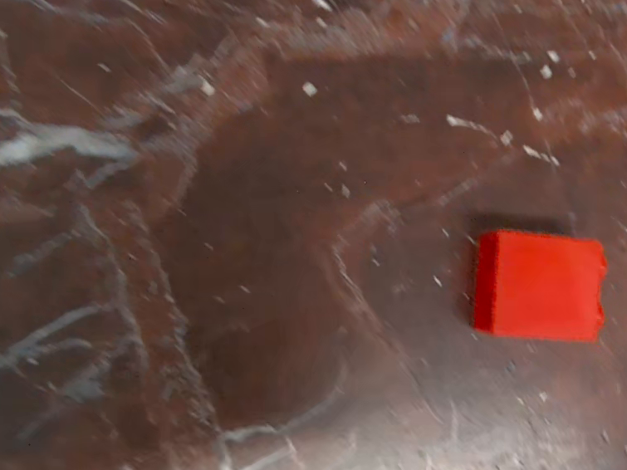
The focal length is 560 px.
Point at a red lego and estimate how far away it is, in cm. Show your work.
Location: (536, 291)
Edge pixels: (476, 281), (600, 291)
Span in the image = √((600 - 476)² + (291 - 281)²) = 124 px
True span ≈ 4.1 cm
Distance from the camera = focal length × true span / span in the image = 560 × 4.1 / 124 = 18.5 cm
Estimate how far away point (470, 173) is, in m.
0.192
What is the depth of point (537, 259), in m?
0.182
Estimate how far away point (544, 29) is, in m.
0.199
